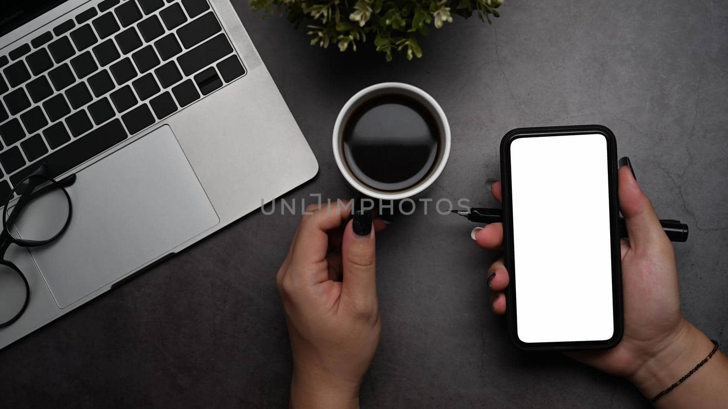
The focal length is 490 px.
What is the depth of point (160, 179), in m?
0.36
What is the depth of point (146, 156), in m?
0.36
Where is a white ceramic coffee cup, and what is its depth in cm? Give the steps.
Pixel: (395, 91)
Edge pixels: (344, 175), (436, 103)
Span in the image = sqrt((436 - 344)**2 + (175 - 103)**2) = 117 px
Physical span ~ 7.4 cm
Distance from the camera = focal length * physical span / span in the image = 490 * 7.4 / 117 = 31.0 cm
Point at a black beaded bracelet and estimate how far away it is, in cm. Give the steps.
Pixel: (688, 373)
Edge pixels: (650, 402), (717, 347)
Span in the image = sqrt((717 - 650)**2 + (402 - 347)**2) = 87 px
Physical span ~ 6.4 cm
Distance from the camera = focal length * physical span / span in the image = 490 * 6.4 / 87 = 36.0 cm
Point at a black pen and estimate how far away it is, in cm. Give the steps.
Pixel: (498, 216)
Edge pixels: (452, 212), (686, 231)
Span in the image = sqrt((686 - 452)**2 + (231 - 212)**2) = 235 px
Physical span ~ 17.0 cm
Distance from the camera = focal length * physical span / span in the image = 490 * 17.0 / 235 = 35.4 cm
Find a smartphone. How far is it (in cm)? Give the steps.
Pixel: (562, 236)
Edge pixels: (555, 127), (568, 348)
Span in the image = sqrt((568 - 555)**2 + (348 - 127)**2) = 221 px
Physical span ~ 15.4 cm
Distance from the camera = focal length * physical span / span in the image = 490 * 15.4 / 221 = 34.1 cm
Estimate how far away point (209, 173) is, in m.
0.36
